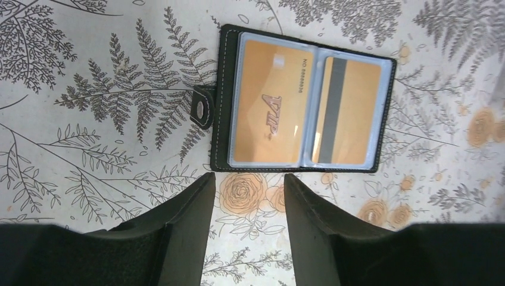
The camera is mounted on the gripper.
Query: If a claw at its widest opening fit the card holder seen at (274, 135) with no room to spare, could it pick up the gold credit card seen at (276, 65)?
Result: yes
Query: Would a sleeve tailored to the gold credit card seen at (276, 65) be too loose on the card holder seen at (274, 135)?
Result: no
